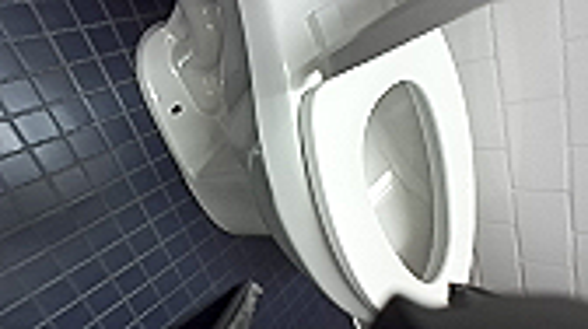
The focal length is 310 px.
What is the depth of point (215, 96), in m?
0.636
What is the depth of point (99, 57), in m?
0.550
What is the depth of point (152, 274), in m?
0.612
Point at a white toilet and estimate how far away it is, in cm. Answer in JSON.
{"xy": [320, 152], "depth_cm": 30.1}
